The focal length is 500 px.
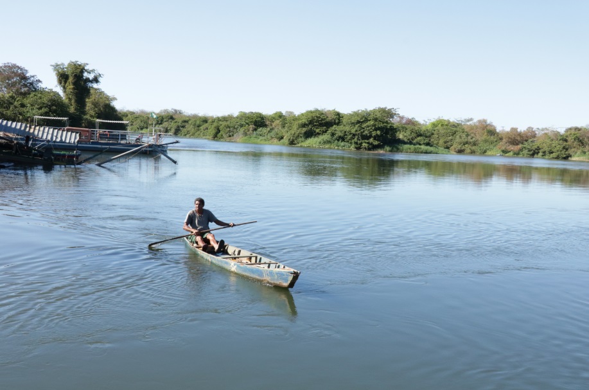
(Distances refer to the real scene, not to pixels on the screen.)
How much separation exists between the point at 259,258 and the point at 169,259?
239cm

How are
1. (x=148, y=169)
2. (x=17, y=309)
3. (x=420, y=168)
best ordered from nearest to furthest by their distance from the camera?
(x=17, y=309)
(x=148, y=169)
(x=420, y=168)

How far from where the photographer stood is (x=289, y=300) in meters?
8.70

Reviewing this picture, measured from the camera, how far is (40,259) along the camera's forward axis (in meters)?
10.4

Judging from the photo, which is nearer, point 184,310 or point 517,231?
point 184,310

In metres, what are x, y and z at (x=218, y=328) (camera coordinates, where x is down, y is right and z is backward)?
(1.99, -1.13, -7.46)

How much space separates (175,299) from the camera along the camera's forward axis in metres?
8.55

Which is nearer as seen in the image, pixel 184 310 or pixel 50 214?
pixel 184 310

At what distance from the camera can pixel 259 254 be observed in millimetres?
11969

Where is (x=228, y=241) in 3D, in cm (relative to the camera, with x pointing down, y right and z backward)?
(123, -171, -1307)

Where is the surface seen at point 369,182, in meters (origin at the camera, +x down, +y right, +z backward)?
(-0.75, 4.36, -29.25)

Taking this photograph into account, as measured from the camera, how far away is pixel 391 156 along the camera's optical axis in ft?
219

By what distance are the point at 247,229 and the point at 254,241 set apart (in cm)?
163

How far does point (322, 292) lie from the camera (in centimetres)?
927

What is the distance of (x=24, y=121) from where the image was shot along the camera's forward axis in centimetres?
5091

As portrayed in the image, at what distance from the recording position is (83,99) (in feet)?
202

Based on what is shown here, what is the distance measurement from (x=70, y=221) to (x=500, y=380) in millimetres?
12129

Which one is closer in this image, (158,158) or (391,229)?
(391,229)

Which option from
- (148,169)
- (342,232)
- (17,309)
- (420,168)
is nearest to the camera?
(17,309)

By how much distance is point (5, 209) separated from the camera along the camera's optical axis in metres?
15.7

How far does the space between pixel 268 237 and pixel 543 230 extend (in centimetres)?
935

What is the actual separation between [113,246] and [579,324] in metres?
9.73

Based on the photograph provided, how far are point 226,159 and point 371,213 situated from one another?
101ft
